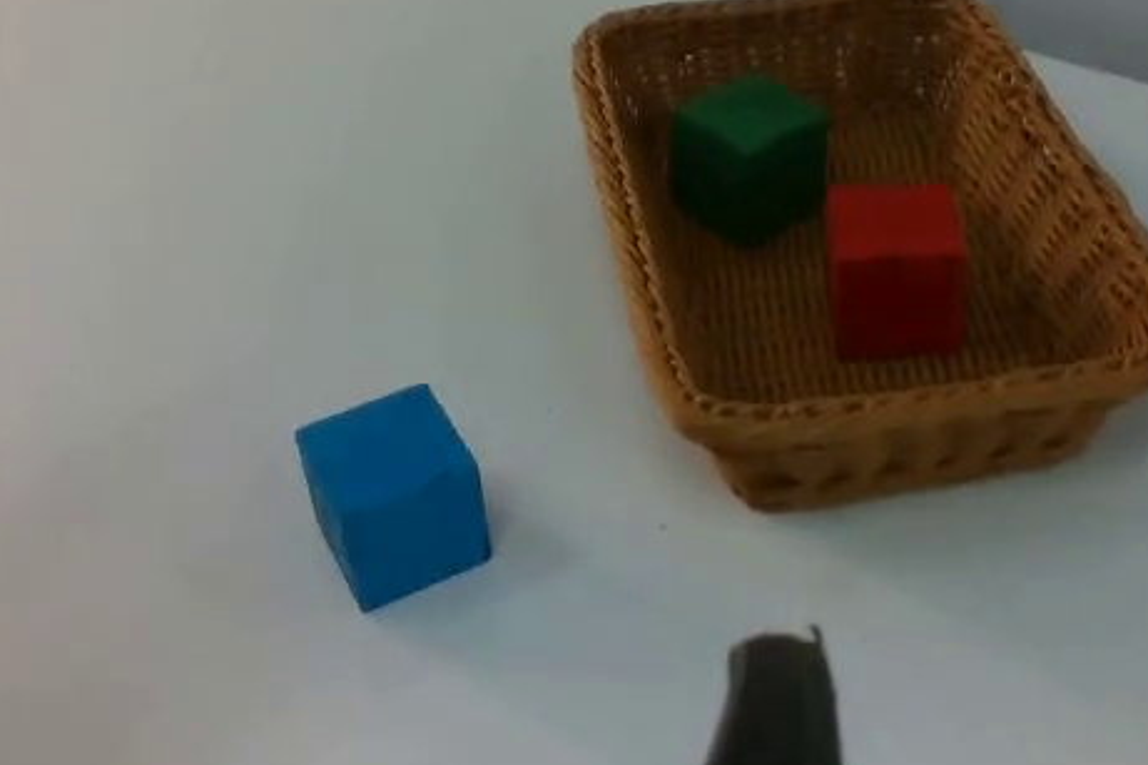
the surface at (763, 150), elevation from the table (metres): 0.060
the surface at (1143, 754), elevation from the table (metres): 0.000
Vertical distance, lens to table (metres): 0.416
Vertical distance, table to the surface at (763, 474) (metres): 0.027
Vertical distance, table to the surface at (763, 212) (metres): 0.027
